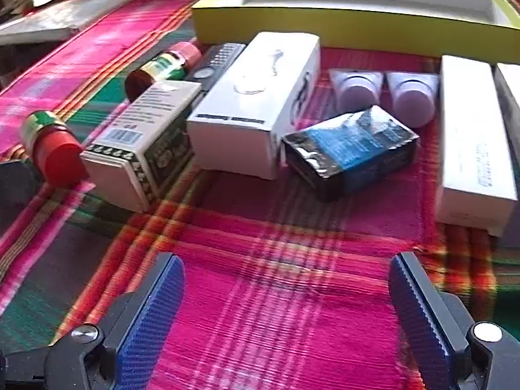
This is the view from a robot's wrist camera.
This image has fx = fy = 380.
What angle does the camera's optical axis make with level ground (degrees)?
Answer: 45°
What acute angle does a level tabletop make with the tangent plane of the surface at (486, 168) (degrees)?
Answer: 1°
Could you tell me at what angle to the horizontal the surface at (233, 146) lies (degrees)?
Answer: 86°
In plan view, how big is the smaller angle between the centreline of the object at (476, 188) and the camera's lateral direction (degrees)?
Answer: 68°
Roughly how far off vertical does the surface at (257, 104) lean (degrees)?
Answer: 88°
